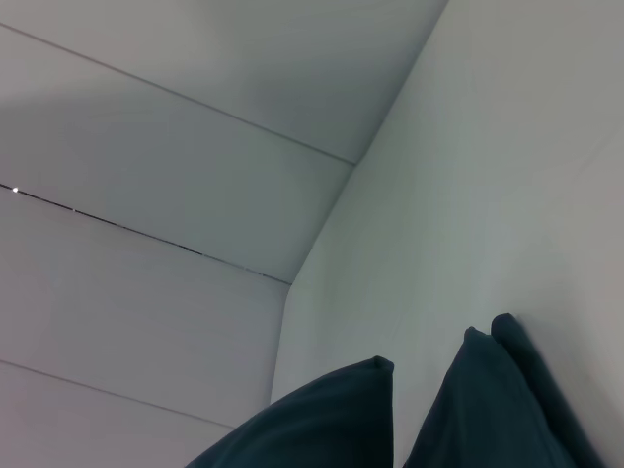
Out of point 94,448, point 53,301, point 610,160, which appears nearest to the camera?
point 610,160

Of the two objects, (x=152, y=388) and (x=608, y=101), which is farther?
(x=152, y=388)

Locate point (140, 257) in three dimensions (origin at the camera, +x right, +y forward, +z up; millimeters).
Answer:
(-359, 1261, -49)

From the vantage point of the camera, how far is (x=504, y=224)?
1.655ft

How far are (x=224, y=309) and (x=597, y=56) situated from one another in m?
0.954

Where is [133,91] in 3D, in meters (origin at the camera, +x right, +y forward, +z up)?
(-0.315, 1.070, 0.253)

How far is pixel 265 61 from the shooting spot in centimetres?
102.0

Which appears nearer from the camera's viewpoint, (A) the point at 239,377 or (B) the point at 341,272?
(B) the point at 341,272

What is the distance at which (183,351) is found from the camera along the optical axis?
1.166 metres

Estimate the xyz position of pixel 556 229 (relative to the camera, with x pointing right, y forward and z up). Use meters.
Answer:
(0.174, 0.427, 0.003)

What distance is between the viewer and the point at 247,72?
1.034 metres

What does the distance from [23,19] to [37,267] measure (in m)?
0.447

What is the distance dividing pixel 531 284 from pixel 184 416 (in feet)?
2.671

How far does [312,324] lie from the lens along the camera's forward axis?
106.0 centimetres

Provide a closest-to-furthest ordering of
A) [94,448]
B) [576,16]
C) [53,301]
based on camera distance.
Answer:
1. [576,16]
2. [94,448]
3. [53,301]

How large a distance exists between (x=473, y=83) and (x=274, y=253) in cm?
70.9

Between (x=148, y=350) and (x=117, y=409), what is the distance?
129 millimetres

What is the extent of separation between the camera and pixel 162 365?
1.127 meters

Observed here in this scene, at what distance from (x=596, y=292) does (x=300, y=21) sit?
743mm

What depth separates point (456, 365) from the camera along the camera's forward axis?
465 mm

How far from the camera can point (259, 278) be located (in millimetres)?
1367

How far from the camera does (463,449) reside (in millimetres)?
423
